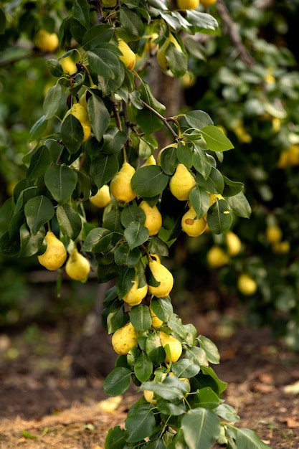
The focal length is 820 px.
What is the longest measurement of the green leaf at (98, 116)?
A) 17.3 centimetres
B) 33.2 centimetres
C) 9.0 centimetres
C) 9.0 centimetres

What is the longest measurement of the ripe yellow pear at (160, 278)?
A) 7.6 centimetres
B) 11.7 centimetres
A) 7.6 centimetres

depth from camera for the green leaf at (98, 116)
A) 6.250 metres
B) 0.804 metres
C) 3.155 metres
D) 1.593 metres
D) 1.593 metres

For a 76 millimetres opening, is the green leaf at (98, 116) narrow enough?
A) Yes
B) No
A) Yes

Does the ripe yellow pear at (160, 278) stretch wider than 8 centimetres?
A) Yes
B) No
B) No

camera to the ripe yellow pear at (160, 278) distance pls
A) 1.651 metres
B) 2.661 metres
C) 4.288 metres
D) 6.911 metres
A) 1.651 metres

